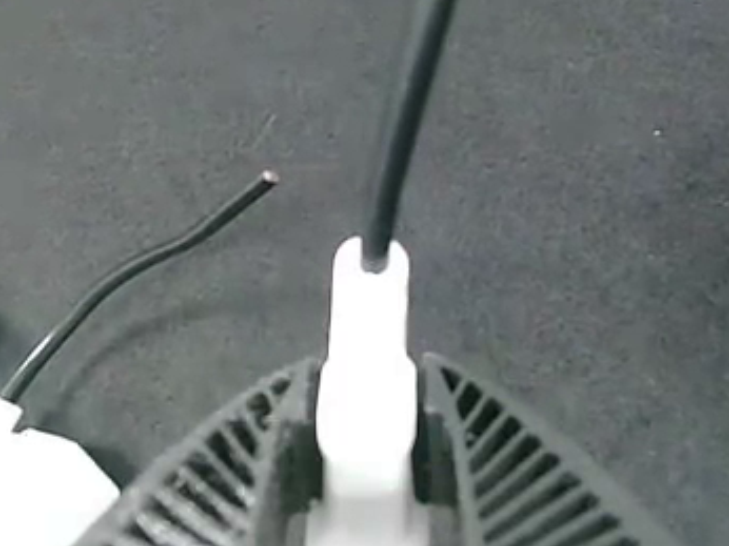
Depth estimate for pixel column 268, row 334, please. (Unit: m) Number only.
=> 0.265
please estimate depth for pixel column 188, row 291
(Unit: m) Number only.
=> 0.284
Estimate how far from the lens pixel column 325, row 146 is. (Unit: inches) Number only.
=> 11.1
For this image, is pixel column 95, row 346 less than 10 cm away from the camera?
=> no
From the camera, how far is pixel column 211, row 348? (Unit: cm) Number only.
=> 27.2
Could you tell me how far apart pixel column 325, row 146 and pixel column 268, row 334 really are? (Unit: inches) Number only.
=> 2.3
